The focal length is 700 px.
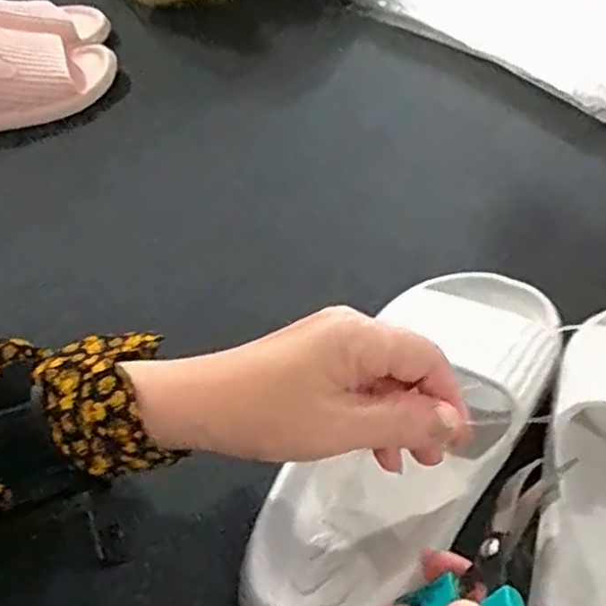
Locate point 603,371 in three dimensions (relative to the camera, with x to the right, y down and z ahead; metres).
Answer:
(0.161, 0.036, 0.392)

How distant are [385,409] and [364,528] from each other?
4.26 inches

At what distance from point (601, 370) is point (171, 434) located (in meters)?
0.239

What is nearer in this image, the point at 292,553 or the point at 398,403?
the point at 398,403

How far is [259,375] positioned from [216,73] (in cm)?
48.5

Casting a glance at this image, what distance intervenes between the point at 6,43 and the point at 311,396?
0.563 metres

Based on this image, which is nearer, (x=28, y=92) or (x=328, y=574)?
(x=328, y=574)

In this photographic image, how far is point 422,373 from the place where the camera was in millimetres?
301

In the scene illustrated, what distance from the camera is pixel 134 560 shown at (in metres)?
0.378

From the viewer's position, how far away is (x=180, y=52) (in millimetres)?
733

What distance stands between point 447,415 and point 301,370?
0.063m

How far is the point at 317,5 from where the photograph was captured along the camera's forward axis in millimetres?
795

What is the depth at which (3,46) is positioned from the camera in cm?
66.0

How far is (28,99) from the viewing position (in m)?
0.646

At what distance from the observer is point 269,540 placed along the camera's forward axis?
358 mm

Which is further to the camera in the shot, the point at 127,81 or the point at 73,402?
the point at 127,81

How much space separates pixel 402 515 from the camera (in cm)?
37.5

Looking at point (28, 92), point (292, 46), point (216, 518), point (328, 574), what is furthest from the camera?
point (292, 46)

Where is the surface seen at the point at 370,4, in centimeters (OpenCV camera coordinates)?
(7.4, -33.1, 77.0)

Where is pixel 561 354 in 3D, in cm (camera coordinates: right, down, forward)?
(14.9, 3.0, 42.0)

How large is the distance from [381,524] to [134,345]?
15.9cm

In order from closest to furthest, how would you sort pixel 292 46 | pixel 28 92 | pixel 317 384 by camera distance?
pixel 317 384
pixel 28 92
pixel 292 46

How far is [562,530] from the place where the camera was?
36.5 cm
